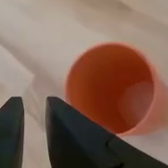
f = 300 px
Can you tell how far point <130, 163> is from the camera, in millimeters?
67 mm
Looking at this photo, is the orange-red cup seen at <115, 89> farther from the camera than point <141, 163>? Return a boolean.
true
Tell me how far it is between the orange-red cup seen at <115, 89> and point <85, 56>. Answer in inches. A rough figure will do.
3 in
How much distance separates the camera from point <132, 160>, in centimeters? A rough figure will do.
7 cm
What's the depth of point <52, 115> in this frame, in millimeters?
95 mm
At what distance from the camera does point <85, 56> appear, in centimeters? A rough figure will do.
27 cm
